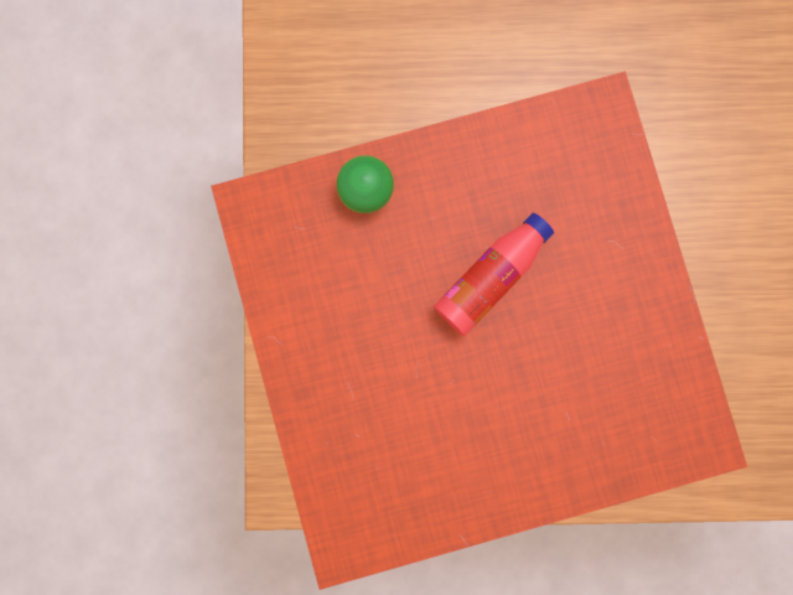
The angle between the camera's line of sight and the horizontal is 86°.
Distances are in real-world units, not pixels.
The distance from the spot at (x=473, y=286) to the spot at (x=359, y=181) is 14.8 centimeters.
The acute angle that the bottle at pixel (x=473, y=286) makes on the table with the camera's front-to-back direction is 44°.
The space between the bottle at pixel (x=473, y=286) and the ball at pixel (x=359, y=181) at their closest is 10.2 centimeters.
